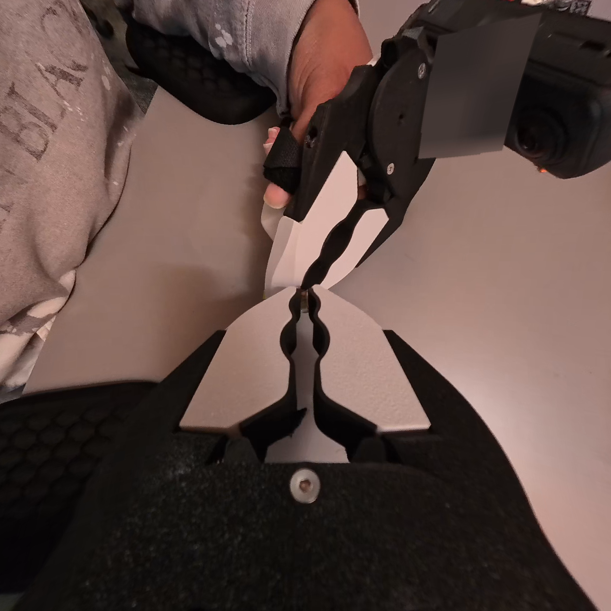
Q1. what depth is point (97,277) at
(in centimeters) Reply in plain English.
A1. The depth of point (97,277) is 22.5 centimetres.

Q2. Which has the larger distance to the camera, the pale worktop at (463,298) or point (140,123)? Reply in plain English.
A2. Of the pale worktop at (463,298) and point (140,123), the camera is farther from point (140,123).

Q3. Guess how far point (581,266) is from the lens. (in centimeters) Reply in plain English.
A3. Point (581,266) is at a depth of 19.6 centimetres.

